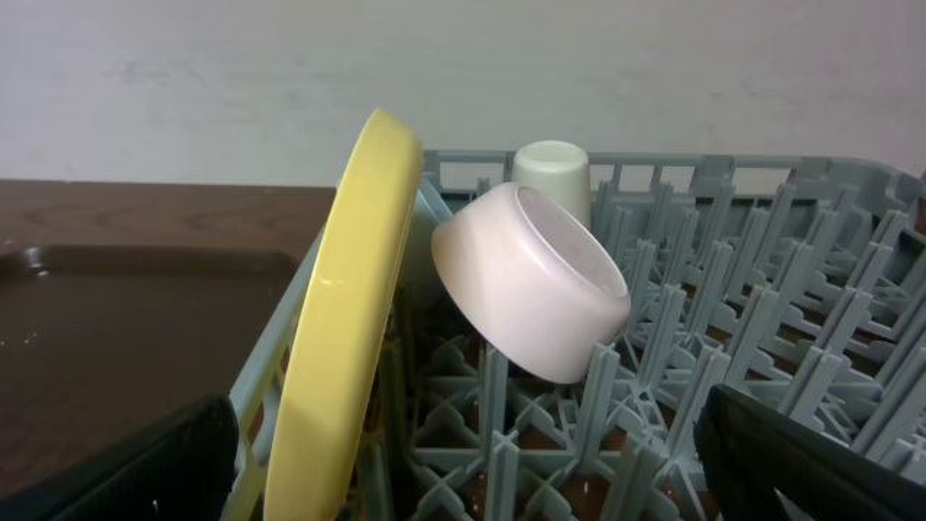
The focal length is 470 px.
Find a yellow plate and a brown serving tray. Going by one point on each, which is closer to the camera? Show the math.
Yellow plate: at (352, 284), depth ≈ 13.0 cm
Brown serving tray: at (133, 323), depth ≈ 37.4 cm
Comparison: 13.0 < 37.4
Closer: yellow plate
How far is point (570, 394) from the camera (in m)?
0.303
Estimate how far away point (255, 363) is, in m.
0.207
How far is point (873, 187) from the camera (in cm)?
43.6
